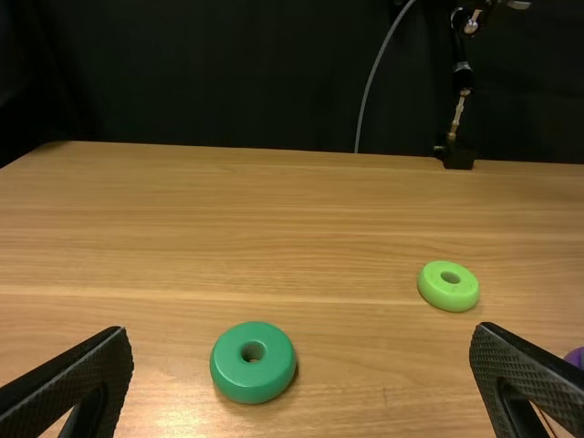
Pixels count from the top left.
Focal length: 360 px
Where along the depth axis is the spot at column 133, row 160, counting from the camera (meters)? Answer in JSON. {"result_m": 0.542}
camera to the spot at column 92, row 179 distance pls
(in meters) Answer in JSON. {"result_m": 0.482}
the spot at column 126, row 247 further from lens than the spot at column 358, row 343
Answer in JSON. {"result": true}
